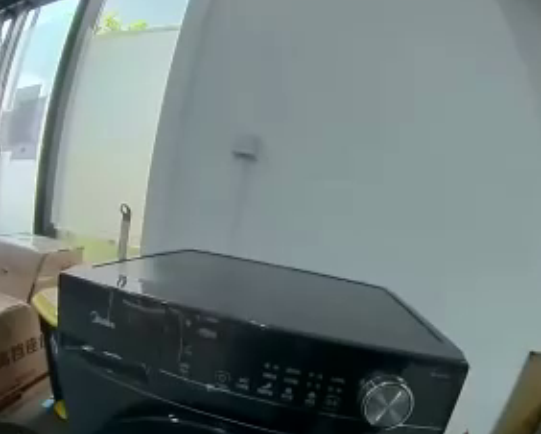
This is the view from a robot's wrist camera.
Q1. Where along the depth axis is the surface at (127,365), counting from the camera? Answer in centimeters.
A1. 33.4 cm

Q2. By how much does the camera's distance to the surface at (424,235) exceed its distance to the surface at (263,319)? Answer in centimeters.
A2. 67.6 cm

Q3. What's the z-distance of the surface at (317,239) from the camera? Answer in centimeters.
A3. 105.1 cm

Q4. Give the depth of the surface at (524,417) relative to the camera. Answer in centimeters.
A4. 82.1 cm

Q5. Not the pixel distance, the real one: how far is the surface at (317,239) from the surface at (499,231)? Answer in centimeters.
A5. 70.3 cm

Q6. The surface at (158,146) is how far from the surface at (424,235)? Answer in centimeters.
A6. 105.7 cm

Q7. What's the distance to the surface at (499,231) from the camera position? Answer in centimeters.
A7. 95.6 cm

